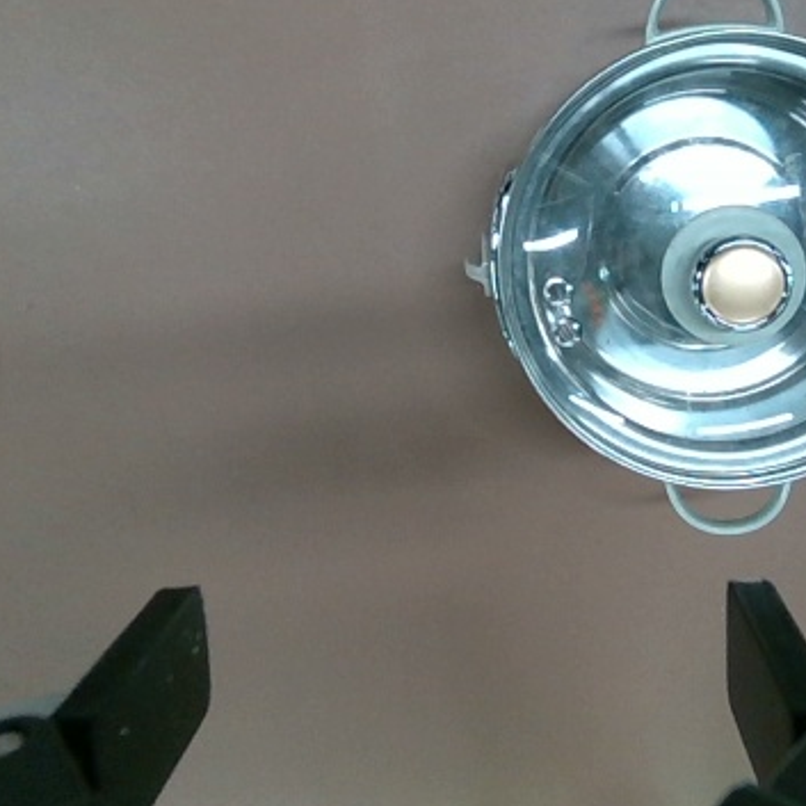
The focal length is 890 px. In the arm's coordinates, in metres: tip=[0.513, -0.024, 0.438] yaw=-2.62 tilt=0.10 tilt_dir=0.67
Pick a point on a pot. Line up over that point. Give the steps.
Pot: at (720, 268)
Spot straight below the gripper: (557, 307)
Offset right in the picture ≈ 0.078 m
Offset up in the picture ≈ 0.030 m
Picture right, in the arm's axes = (cos(yaw), sin(yaw)) = (cos(-2.62), sin(-2.62)) = (-0.867, -0.498)
Picture up, in the arm's axes = (-sin(yaw), cos(yaw)) = (0.498, -0.867)
Move = offset right · picture right + offset up · picture up = 0.078 · (-0.867, -0.498) + 0.030 · (0.498, -0.867) = (-0.053, -0.065) m
Target = tip + move = (0.513, -0.024) + (-0.053, -0.065) = (0.460, -0.089) m
Length of the move = √((-0.053)² + (-0.065)²) = 0.084 m
Lined up already (within 0.02 m)? 0.084 ≥ 0.02, so no
